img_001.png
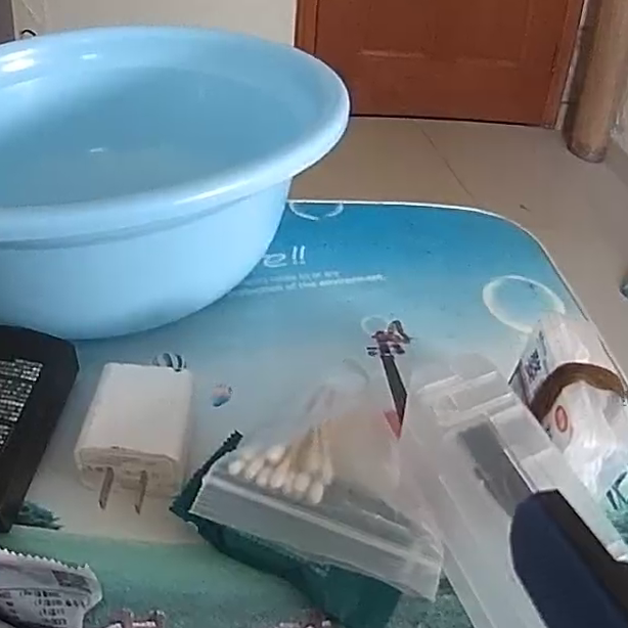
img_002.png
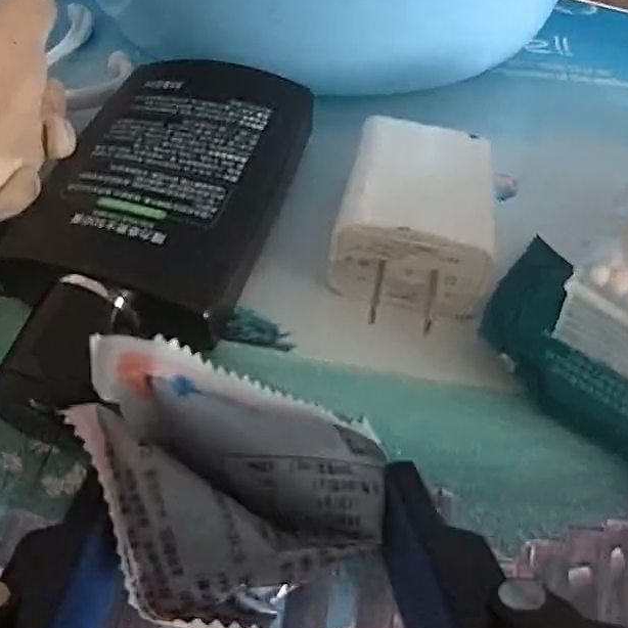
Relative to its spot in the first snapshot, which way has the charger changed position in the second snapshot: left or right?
Right
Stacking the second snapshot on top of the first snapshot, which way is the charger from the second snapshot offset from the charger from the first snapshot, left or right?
Right
